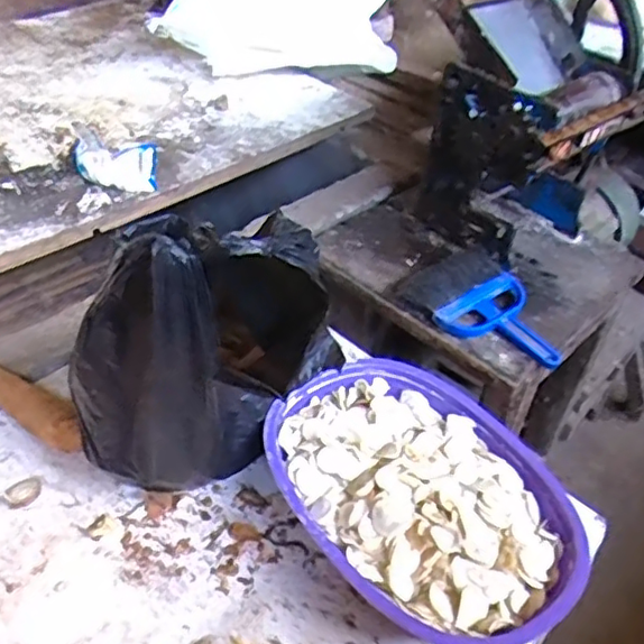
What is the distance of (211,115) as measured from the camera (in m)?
1.221

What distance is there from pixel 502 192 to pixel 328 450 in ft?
1.897

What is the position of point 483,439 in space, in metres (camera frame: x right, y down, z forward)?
(0.159, 0.116, 0.670)

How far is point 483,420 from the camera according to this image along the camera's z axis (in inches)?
26.33

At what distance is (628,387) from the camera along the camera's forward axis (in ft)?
4.980

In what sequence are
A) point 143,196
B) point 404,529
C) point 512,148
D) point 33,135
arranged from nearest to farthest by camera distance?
point 404,529 → point 512,148 → point 143,196 → point 33,135

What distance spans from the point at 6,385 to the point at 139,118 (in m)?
0.652

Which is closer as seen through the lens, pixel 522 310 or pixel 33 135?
pixel 522 310

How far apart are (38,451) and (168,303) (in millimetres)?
328

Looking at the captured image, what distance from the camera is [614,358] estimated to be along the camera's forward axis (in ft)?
4.367

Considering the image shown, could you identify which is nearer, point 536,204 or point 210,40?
point 536,204

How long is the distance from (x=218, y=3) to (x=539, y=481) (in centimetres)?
110.9

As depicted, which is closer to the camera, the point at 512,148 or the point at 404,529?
the point at 404,529

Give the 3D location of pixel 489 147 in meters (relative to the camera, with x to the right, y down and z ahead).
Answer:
(0.204, -0.212, 0.826)

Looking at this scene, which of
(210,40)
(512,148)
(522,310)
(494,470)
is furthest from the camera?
(210,40)

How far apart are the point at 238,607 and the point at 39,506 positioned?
21.7cm

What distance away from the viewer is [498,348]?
2.710 feet

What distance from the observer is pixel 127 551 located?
61.2 cm

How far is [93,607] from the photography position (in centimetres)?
57.3

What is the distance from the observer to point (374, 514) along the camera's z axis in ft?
1.888

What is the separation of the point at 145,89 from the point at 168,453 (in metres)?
0.940

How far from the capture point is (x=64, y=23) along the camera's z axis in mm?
1535

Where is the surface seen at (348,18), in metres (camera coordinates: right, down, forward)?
(0.055, -0.628, 1.407)
